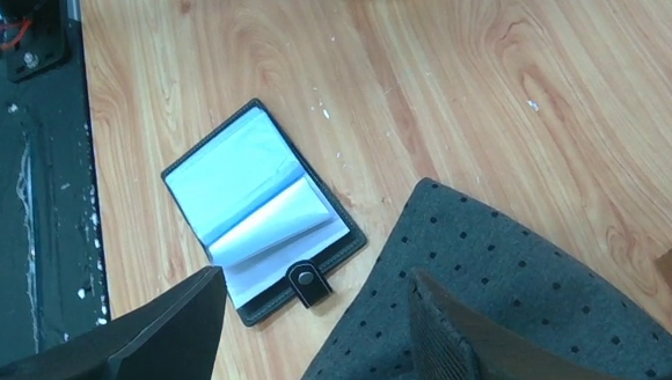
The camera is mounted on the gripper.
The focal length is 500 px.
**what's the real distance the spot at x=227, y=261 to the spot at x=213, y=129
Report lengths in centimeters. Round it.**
13

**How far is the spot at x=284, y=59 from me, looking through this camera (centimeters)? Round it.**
43

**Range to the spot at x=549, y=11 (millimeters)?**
378

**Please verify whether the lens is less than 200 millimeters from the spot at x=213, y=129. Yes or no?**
No

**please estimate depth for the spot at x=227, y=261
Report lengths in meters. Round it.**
0.35

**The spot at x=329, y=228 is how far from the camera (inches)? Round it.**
14

